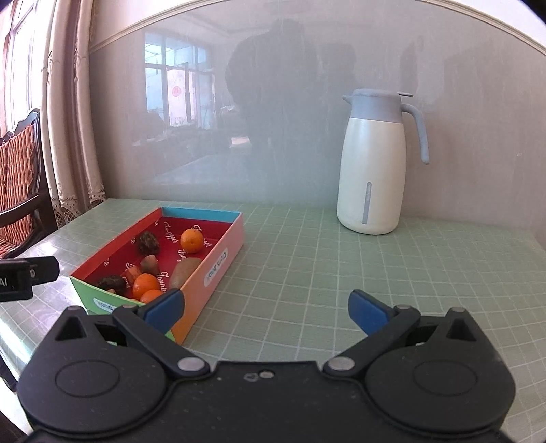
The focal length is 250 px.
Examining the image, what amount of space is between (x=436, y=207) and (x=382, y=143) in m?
0.250

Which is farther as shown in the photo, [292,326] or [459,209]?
[459,209]

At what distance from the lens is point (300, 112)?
1.618ft

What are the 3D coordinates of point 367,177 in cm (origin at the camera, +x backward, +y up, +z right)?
(-39.4, 9.1, 16.8)

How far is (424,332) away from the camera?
7.3 centimetres

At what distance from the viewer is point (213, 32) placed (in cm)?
44.9

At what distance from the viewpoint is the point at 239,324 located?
26.7cm

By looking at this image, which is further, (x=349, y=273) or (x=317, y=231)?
(x=317, y=231)

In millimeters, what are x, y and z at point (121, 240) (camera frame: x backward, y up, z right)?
(-342, -13, -221)

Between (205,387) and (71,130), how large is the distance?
0.854m

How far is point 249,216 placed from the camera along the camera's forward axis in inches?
20.50

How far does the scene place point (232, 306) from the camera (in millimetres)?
294

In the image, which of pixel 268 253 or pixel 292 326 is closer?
pixel 292 326

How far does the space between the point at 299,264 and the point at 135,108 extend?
608 mm

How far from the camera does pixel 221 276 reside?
0.337m

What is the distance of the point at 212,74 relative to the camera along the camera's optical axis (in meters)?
0.498

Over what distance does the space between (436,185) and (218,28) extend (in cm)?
61.4
